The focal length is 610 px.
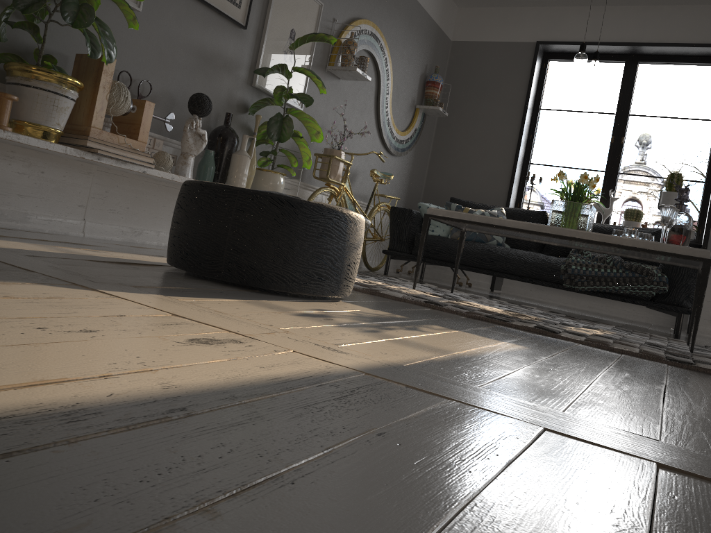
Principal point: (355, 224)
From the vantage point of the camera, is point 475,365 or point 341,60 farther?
point 341,60

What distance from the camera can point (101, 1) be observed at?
2.92 metres

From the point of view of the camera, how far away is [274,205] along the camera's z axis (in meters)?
2.04

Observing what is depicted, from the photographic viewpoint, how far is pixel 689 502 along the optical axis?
0.74 m

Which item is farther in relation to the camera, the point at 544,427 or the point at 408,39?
the point at 408,39

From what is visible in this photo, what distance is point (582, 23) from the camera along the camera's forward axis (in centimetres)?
617

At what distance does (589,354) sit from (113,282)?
5.13 feet

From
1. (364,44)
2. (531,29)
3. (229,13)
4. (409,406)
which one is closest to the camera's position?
(409,406)

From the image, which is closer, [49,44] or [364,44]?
[49,44]

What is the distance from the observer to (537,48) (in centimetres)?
632

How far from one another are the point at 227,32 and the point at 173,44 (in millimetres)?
452

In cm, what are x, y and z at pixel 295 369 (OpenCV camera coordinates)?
(-10, 24, 102)

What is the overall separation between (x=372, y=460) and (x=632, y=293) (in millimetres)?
3926

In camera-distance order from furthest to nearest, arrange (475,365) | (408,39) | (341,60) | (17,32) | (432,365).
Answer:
(408,39) > (341,60) > (17,32) > (475,365) > (432,365)

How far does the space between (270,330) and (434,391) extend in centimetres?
43

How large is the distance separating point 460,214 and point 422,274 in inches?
93.2

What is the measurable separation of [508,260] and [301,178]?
5.45ft

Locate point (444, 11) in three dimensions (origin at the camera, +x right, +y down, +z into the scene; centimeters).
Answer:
(94, -226, 650)

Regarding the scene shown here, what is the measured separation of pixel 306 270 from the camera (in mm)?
2084

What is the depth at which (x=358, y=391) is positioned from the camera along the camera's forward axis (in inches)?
37.6

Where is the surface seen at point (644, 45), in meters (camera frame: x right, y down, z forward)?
(2.75, -1.71, 5.85)

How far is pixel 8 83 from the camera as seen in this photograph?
242cm

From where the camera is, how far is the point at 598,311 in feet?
19.8
